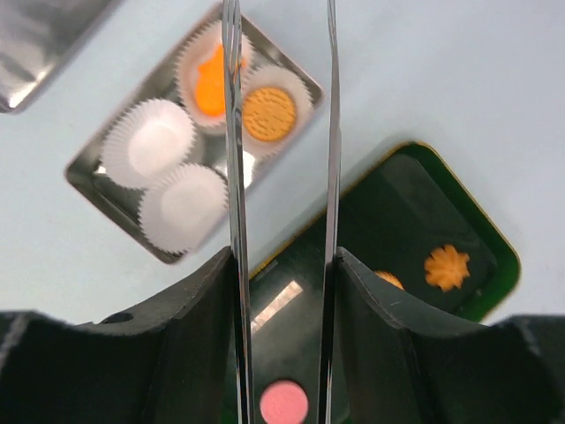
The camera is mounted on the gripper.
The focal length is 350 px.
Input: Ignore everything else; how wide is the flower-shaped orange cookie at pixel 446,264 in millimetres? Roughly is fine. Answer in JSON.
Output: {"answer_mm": 39}
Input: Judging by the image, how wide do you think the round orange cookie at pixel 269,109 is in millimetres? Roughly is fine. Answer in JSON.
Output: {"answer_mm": 47}
